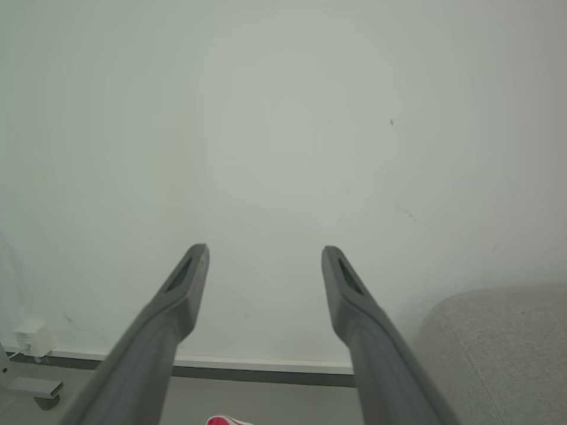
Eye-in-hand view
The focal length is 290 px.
Taking depth into account, the spot at pixel (16,213) and the spot at pixel (317,120) are 79 cm apart.
distance from the spot at pixel (513,304) to the spot at pixel (470,297) is roughly 6 cm
Seen from the camera, the spot at pixel (402,43) lies at a depth of 48 cm.
Along the camera's viewing axis, the spot at pixel (16,213) is 70 cm out.
Comparing the spot at pixel (513,304) and the spot at pixel (317,120), the more distant object is the spot at pixel (317,120).
